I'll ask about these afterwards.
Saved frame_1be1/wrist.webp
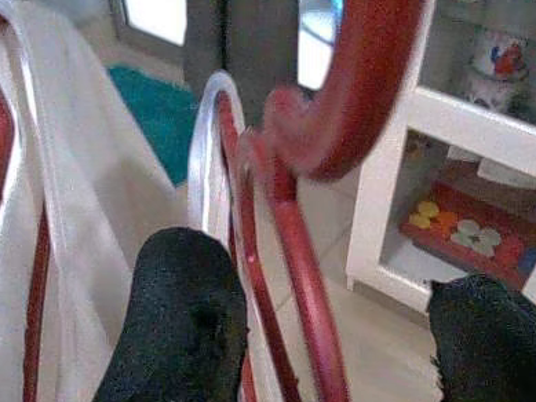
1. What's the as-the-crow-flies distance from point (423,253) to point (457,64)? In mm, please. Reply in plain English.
382 mm or so.
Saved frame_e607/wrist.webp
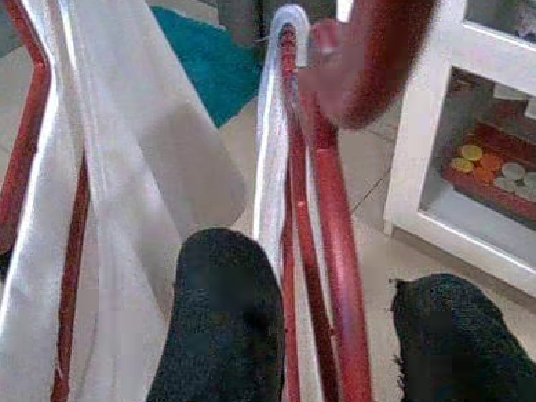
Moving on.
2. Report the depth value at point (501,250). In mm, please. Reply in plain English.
I'd estimate 906 mm.
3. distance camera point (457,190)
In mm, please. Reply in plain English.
I'd estimate 1014 mm.
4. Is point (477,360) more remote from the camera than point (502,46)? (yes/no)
no
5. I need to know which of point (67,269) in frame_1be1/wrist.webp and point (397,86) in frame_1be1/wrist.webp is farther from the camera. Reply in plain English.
Point (67,269) in frame_1be1/wrist.webp is the more distant one.
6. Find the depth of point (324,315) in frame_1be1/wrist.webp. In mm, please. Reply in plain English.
It's 86 mm away.
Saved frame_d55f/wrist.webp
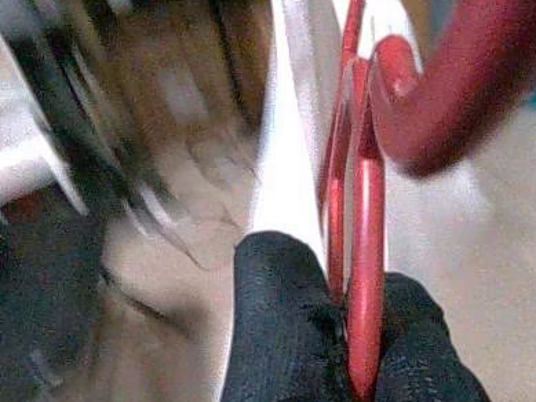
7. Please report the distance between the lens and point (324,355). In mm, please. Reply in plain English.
Point (324,355) sits about 64 mm away.
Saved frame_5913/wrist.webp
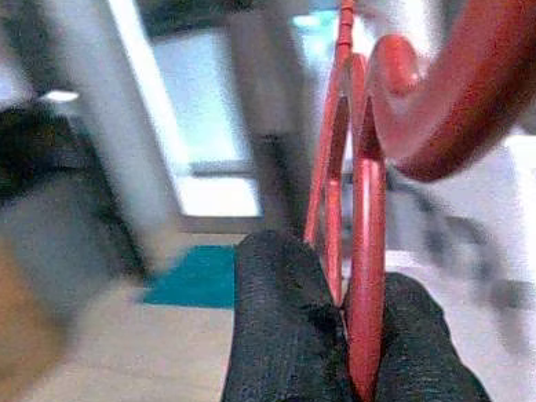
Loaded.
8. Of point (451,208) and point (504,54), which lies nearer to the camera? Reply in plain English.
The closer one is point (504,54).
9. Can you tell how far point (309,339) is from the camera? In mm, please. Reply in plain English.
66 mm from the camera.
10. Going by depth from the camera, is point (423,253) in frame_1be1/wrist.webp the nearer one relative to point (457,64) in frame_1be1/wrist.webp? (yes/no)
no
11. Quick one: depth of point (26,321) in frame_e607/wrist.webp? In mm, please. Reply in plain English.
Roughly 163 mm from the viewpoint.
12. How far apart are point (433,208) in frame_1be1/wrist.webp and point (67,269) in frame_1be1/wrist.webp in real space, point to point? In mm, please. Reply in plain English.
Just about 963 mm.
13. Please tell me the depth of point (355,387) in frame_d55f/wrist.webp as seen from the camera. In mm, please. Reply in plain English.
It's roughly 65 mm from the lens.
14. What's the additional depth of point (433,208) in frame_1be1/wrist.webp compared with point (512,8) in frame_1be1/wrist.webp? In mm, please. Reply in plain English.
Estimated 385 mm.
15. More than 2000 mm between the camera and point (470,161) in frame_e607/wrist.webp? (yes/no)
no
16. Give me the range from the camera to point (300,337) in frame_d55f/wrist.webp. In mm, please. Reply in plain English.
About 66 mm.
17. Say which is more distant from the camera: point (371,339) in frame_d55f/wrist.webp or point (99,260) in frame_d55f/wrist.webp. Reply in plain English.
Point (99,260) in frame_d55f/wrist.webp is farther.
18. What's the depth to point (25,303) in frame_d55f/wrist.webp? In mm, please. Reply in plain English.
Depth: 848 mm.
